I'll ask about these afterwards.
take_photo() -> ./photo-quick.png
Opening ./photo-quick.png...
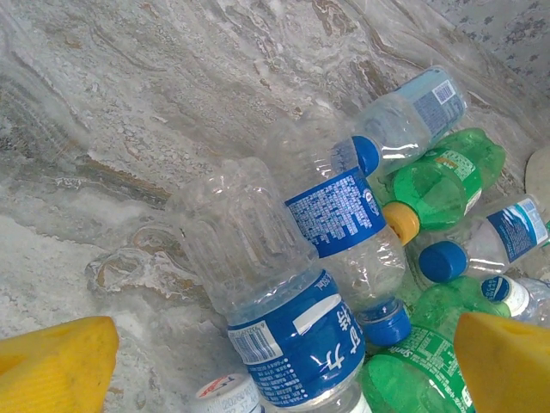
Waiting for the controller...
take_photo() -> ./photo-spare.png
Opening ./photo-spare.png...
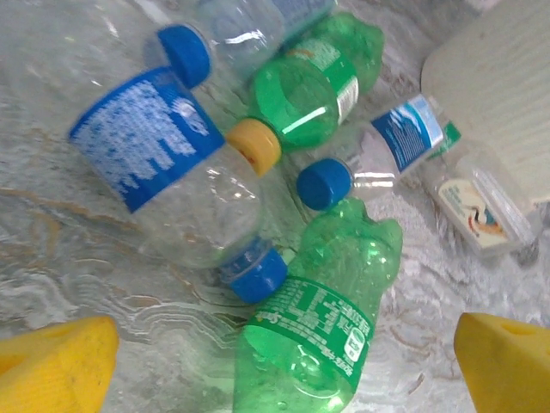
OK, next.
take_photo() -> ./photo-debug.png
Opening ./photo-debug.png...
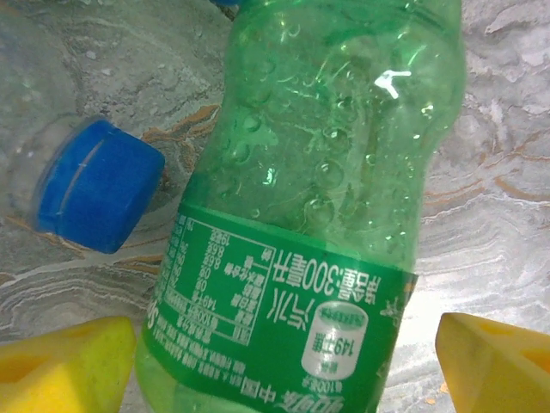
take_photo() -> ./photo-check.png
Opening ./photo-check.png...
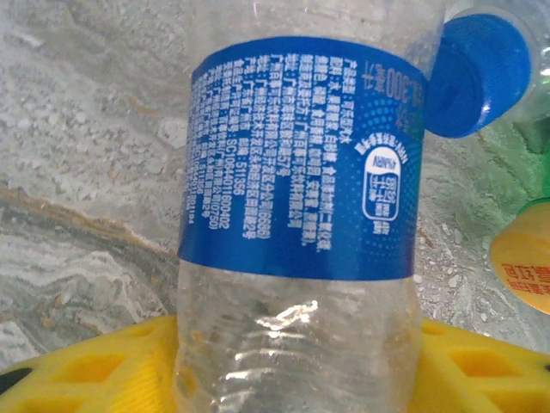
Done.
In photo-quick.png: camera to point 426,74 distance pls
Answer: It's roughly 29.2 centimetres from the lens.
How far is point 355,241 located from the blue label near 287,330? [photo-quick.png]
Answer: That's roughly 7.0 centimetres.
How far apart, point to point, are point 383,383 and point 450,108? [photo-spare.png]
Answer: Just about 27.9 centimetres.
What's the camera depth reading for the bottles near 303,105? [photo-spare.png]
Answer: It's about 19.1 centimetres away.
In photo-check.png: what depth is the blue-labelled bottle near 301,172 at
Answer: The blue-labelled bottle near 301,172 sits about 5.8 centimetres away.
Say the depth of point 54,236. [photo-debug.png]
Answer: The camera is 10.7 centimetres from point 54,236.
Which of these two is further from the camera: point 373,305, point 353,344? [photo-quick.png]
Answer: Farther: point 373,305
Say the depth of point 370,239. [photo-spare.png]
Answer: Roughly 18.7 centimetres.
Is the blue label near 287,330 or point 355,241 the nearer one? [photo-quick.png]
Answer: It's the blue label near 287,330.
